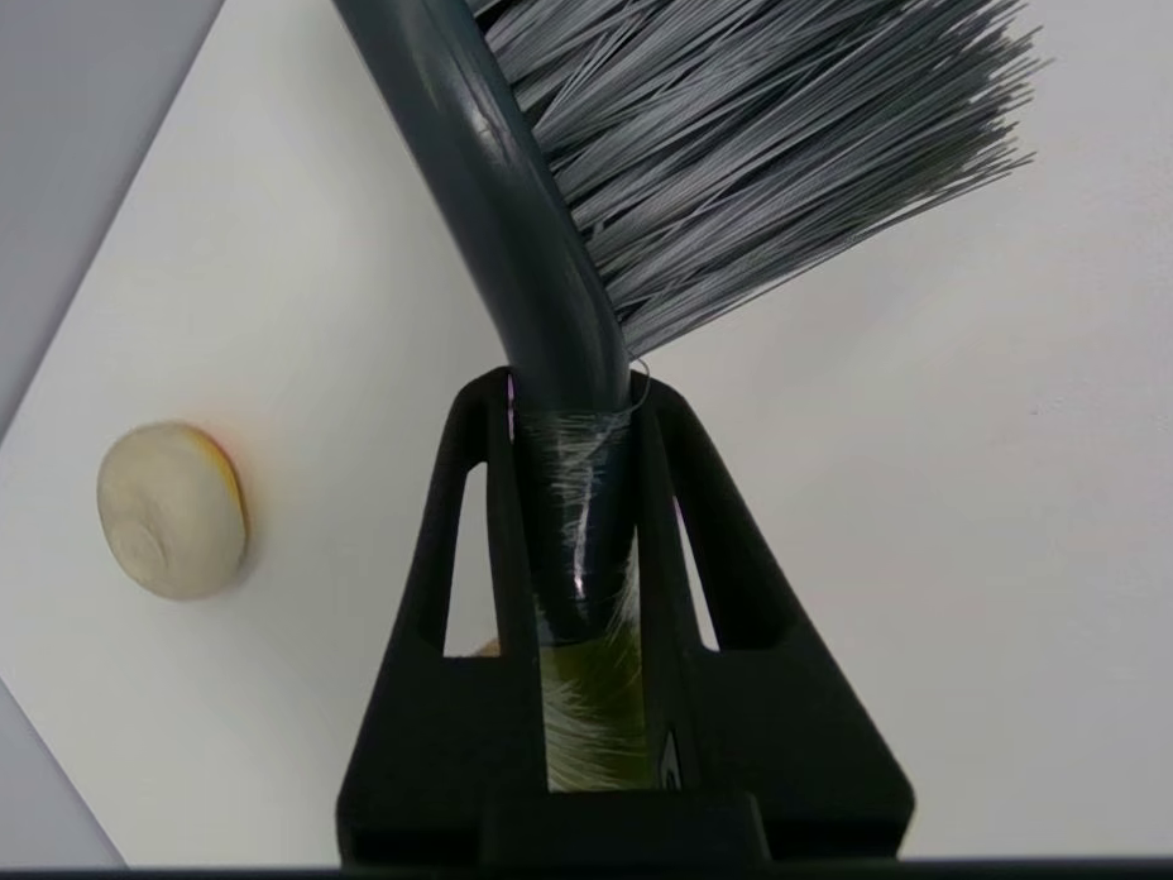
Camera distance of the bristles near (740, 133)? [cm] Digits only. 10.6
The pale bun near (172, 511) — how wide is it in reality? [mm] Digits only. 57
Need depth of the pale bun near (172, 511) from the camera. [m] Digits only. 0.298
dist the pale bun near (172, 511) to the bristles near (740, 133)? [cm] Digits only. 25.5
